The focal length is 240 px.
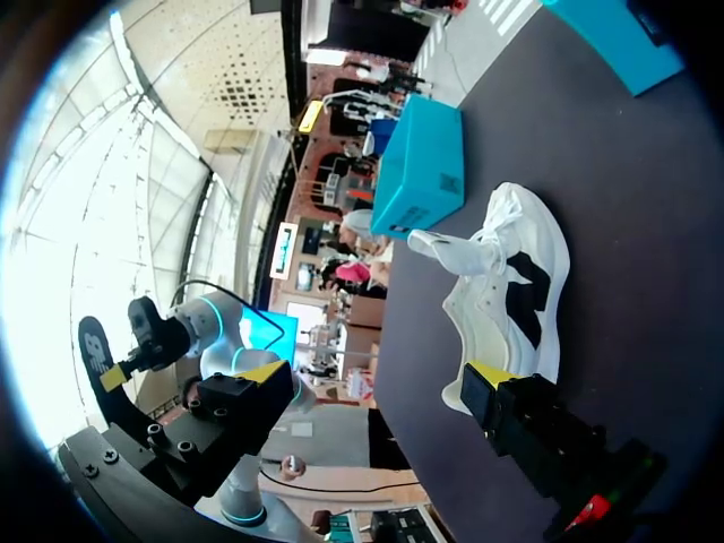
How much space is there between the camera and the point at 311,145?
610.3cm

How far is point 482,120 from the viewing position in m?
0.40

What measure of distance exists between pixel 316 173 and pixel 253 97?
3.04 metres

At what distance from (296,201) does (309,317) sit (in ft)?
10.91

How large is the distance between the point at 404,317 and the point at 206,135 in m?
7.00

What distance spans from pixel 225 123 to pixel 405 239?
681.8 centimetres

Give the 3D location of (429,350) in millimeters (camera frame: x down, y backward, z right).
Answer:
(168, -532, 120)

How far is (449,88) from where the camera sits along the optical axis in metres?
2.35

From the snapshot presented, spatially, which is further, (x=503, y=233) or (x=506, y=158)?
(x=506, y=158)

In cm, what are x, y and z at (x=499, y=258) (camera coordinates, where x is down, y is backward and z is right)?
(-2.0, -21.6, 12.2)

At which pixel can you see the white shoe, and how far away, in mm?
(510, 294), 202 mm

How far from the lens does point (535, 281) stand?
204 millimetres

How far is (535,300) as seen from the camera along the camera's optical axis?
201mm

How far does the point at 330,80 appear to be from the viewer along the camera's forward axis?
16.489ft

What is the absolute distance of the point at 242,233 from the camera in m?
5.32

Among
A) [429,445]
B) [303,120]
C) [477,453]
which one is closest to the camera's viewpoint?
[477,453]

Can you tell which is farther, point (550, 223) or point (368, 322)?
point (368, 322)

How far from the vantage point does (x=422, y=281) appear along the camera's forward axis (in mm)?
648
